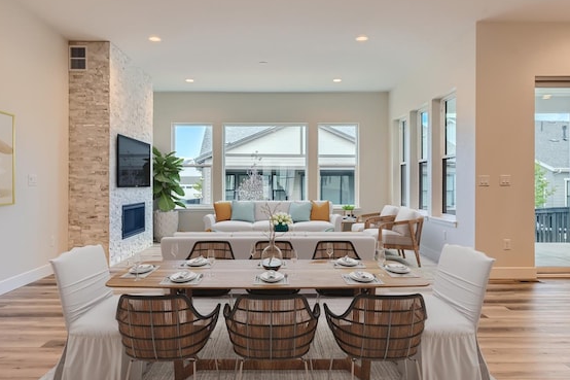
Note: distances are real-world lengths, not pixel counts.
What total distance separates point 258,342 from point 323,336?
4.53 feet

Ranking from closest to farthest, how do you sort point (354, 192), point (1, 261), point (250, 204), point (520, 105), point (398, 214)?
1. point (1, 261)
2. point (520, 105)
3. point (398, 214)
4. point (250, 204)
5. point (354, 192)

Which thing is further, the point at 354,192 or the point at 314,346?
the point at 354,192

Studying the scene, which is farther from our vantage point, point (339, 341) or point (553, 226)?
point (553, 226)

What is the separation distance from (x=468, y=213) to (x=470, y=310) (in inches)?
124

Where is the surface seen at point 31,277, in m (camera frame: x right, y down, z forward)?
(-3.12, 1.08, 4.61)

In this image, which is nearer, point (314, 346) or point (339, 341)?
point (339, 341)

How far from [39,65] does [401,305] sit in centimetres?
519

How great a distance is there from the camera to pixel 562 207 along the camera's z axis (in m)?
5.20

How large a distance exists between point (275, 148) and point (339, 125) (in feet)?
5.23

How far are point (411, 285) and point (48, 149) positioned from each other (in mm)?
4868

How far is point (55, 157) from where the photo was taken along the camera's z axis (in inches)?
202

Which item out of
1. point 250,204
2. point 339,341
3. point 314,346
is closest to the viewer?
point 339,341

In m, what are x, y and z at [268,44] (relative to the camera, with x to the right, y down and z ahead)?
(-0.25, -2.15, 5.61)

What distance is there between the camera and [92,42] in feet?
18.0

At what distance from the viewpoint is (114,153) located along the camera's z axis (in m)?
5.77

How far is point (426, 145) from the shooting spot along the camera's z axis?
7.04m

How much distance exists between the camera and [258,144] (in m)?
8.90

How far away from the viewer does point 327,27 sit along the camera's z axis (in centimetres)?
497

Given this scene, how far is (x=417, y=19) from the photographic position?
4.75m

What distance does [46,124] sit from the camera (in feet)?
16.2

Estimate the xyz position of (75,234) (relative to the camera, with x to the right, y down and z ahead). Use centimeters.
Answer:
(-304, 64, 545)

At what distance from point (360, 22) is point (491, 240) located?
3253 millimetres
